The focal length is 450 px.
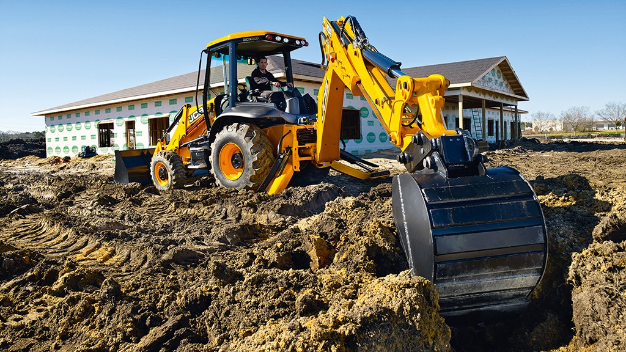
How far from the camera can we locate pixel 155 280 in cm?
378

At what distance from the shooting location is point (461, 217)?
2.89m

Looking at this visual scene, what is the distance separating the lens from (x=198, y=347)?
107 inches

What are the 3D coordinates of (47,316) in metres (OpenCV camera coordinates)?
(-1.90, 1.01, 3.23)

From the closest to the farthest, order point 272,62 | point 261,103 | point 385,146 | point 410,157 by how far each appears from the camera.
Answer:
point 410,157, point 261,103, point 272,62, point 385,146

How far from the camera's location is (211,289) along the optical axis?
3441mm

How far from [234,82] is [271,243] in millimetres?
3808

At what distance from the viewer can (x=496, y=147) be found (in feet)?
66.9

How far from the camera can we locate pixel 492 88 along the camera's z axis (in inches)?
850

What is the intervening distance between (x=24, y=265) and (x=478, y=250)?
12.9ft

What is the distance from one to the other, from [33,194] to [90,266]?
20.0 ft

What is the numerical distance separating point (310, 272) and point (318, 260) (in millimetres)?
237

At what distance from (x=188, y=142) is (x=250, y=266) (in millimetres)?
5412

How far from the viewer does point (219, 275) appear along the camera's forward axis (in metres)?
3.64

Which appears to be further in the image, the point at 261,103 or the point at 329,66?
the point at 261,103

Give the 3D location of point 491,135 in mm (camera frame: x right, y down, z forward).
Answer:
(12306, -2798, 31047)

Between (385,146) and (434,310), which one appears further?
(385,146)

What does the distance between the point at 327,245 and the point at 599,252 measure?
7.10 ft

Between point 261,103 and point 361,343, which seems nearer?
point 361,343

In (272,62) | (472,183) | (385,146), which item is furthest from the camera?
(385,146)

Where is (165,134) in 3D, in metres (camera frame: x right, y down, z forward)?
(-3.09, -0.87, 9.48)

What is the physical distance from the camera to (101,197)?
7.57 m

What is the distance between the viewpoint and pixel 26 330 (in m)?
3.05
